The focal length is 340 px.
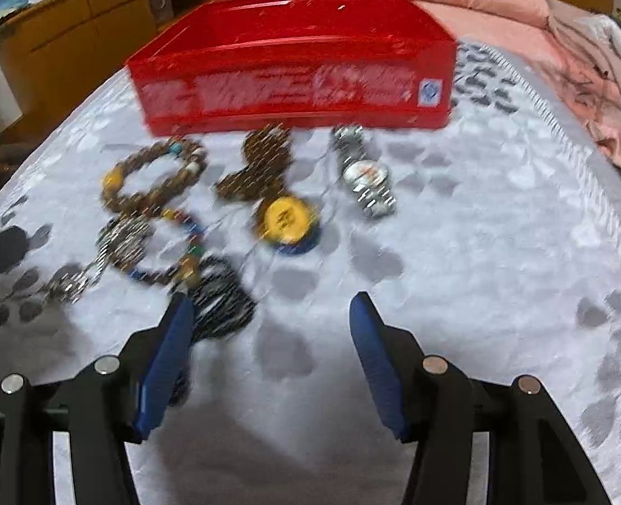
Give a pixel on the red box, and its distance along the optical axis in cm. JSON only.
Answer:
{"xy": [293, 76], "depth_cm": 20.5}

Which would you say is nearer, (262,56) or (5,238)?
(5,238)

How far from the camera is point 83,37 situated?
3.512ft

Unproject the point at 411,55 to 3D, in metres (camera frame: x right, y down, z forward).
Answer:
(0.069, -0.124, 0.187)

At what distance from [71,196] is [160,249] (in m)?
0.111

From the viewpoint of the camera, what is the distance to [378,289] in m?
0.155

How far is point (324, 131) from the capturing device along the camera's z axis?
0.772 ft

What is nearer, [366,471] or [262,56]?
[366,471]

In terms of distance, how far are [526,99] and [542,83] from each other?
0.072 m

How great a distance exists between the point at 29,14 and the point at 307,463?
5.499 feet

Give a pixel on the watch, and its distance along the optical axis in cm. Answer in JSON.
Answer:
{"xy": [365, 176], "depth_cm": 19.2}

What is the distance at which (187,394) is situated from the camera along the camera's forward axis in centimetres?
12.6

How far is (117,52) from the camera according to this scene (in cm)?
128.4

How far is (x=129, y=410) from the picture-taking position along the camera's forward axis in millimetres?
63

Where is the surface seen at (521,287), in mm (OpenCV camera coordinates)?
(107, 20, 148)

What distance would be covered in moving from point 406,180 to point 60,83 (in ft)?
5.334

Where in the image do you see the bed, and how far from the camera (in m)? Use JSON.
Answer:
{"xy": [464, 253], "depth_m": 0.164}

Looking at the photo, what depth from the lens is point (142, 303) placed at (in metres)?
0.153

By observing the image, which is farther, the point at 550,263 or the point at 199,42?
the point at 199,42

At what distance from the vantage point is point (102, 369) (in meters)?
0.068
